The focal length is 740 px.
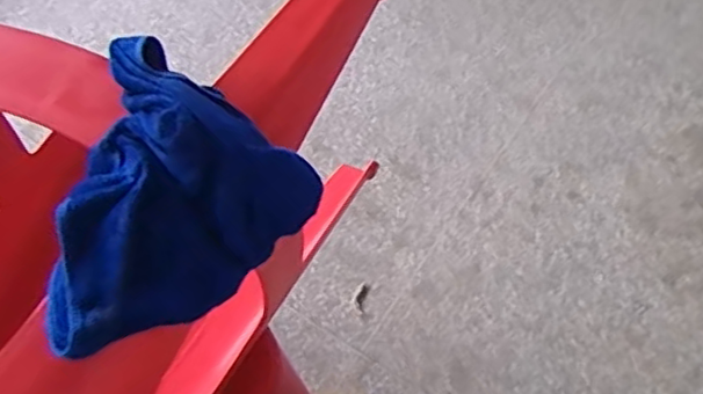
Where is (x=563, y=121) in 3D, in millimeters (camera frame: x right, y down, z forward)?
(459, -165, 1597)

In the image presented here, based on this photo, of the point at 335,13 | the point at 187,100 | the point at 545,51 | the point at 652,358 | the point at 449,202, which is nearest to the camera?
the point at 187,100

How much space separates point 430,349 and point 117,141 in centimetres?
93.2

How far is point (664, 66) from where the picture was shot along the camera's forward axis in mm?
1673

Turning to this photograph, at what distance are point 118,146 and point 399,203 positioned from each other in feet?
3.37

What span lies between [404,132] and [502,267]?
0.37 meters

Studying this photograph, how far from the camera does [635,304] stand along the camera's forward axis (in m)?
1.36

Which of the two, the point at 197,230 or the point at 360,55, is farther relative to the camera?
the point at 360,55

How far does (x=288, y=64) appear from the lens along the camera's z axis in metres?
0.56

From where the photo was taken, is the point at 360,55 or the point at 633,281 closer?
the point at 633,281

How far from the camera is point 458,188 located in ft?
4.96

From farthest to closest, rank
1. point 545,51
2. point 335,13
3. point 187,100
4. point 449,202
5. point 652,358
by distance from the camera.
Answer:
point 545,51 > point 449,202 > point 652,358 > point 335,13 > point 187,100

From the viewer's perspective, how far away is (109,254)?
0.48 meters

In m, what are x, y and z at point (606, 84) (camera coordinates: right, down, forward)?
(0.569, -0.253, 1.648)

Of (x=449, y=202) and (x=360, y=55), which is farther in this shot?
(x=360, y=55)

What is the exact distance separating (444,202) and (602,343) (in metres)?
0.40

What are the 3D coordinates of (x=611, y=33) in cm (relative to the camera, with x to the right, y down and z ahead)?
(61.1, -38.5, 172.9)

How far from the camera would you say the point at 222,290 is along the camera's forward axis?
51.1 cm

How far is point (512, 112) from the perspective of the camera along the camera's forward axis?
1.60m

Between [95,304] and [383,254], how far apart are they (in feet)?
3.22

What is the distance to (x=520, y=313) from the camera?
135.4 centimetres

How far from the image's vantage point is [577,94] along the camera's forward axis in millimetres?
1633

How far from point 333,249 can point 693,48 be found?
38.24 inches
